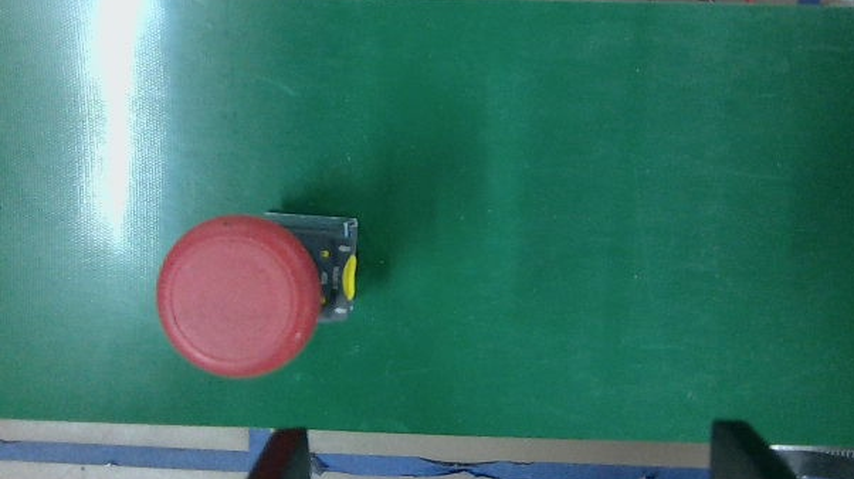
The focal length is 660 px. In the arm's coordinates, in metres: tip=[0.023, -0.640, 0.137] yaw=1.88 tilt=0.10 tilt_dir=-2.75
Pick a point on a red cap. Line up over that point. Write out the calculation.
Red cap: at (237, 284)
Where the gripper would land: (493, 365)
Error right in the picture ≈ -0.063 m
Error up in the picture ≈ 0.039 m
Picture right, in the arm's axes = (cos(yaw), sin(yaw)) = (cos(1.88), sin(1.88)) = (-0.304, 0.953)
Picture up, in the arm's axes = (-sin(yaw), cos(yaw)) = (-0.953, -0.304)
Move = error right × picture right + error up × picture up = -0.063 × (-0.304, 0.953) + 0.039 × (-0.953, -0.304) = (-0.018, -0.072) m
Target = tip + move = (0.023, -0.640) + (-0.018, -0.072) = (0.005, -0.712) m
Length of the move = √((-0.018)² + (-0.072)²) = 0.074 m
Already lined up (within 0.02 m)? 0.074 ≥ 0.02, so no
